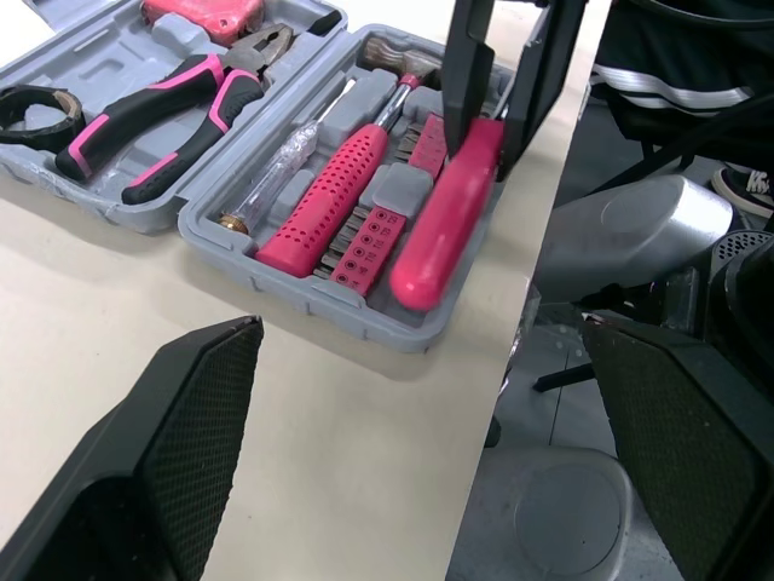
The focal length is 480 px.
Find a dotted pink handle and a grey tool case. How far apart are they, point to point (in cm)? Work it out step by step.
Dotted pink handle: at (299, 242), depth ≈ 19.8 cm
Grey tool case: at (105, 55), depth ≈ 26.1 cm
Difference across the image ≈ 16.4 cm
Depth difference = 26.1 − 19.8 = 6.3 cm
Distance = √(difference across the image² + depth difference²) = √(16.4² + 6.3²) = 17.6 cm
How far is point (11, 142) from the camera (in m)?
0.211
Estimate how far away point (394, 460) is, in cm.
17.1
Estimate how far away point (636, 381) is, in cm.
8.1
